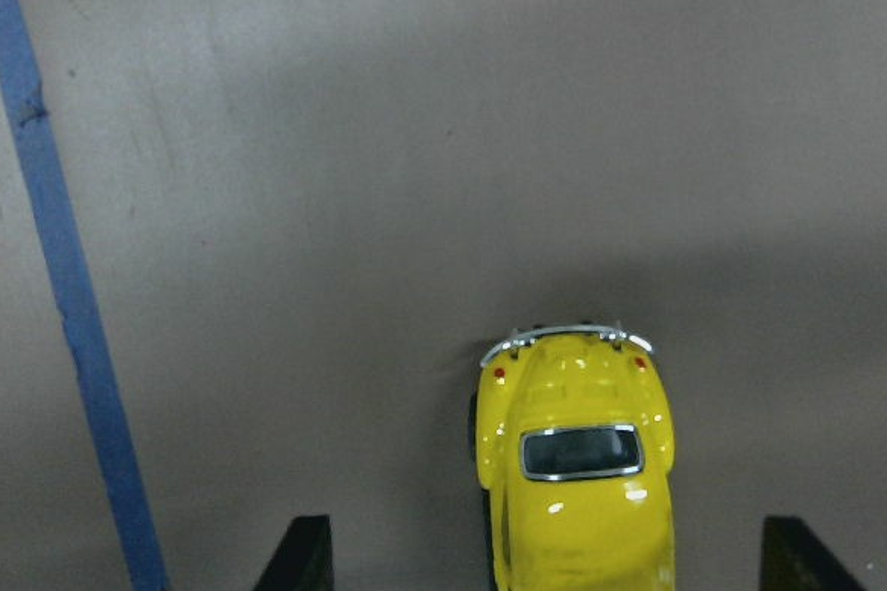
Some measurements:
The camera is separated from the car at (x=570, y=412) by 155 mm.
To center the car on the tool axis, the gripper moves 6 mm right and 29 mm up.
